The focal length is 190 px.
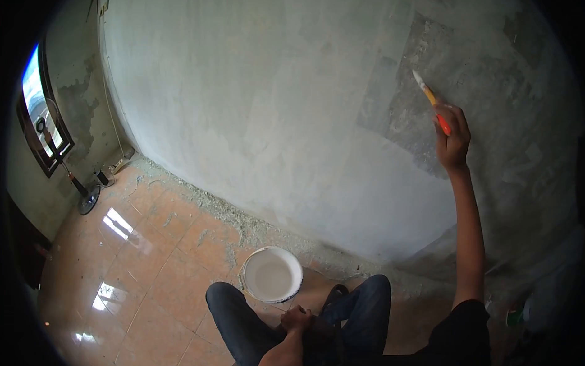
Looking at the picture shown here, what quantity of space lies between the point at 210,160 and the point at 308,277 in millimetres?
862

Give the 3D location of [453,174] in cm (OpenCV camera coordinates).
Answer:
(29.7, -1.4, 25.8)

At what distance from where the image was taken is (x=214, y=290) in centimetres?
46.3

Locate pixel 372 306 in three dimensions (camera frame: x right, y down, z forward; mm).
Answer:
(262, 414, 498)

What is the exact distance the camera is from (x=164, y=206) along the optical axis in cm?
117.4

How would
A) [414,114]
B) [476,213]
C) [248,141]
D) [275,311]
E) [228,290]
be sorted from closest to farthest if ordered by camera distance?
[476,213] → [414,114] → [228,290] → [248,141] → [275,311]

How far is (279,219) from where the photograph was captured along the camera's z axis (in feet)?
3.691

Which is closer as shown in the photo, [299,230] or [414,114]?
[414,114]

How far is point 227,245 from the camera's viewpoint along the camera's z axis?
1.076m

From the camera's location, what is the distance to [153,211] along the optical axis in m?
1.136

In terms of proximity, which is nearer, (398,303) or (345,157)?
(345,157)

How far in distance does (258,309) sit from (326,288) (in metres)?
0.411

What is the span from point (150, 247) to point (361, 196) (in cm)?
133.3

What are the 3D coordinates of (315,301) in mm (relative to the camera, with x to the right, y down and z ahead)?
(125, 669, 918)

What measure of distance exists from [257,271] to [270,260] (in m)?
0.103

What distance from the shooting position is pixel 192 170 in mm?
1148

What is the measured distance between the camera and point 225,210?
1.216 metres

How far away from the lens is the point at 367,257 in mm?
1054

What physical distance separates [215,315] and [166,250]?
829 mm

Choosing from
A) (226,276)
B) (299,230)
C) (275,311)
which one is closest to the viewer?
(275,311)

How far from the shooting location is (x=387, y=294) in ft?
1.750

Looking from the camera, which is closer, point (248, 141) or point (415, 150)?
point (415, 150)

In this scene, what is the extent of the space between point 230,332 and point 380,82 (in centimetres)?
76.4
